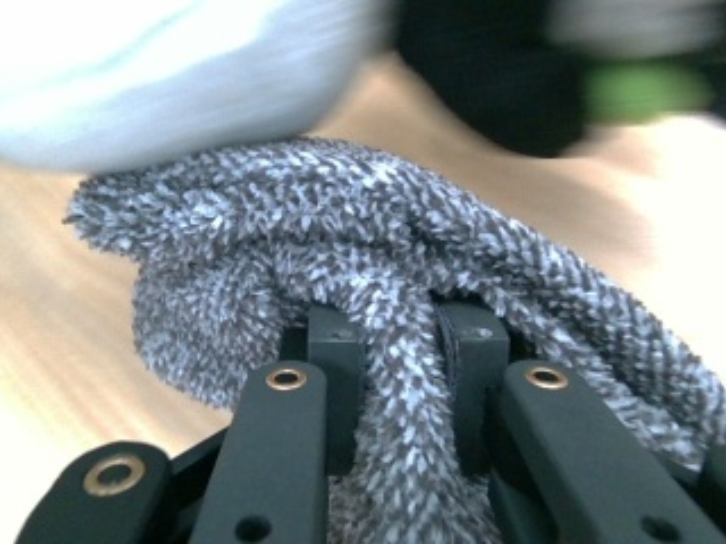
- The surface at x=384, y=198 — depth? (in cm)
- 8 cm.
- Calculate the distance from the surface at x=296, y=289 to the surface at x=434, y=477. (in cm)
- 4 cm.
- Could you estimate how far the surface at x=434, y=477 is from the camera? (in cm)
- 7 cm.
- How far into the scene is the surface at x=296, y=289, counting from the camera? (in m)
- 0.09 m.
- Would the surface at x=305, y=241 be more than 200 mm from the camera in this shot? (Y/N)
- N.
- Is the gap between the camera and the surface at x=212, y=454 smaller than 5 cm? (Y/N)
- N.
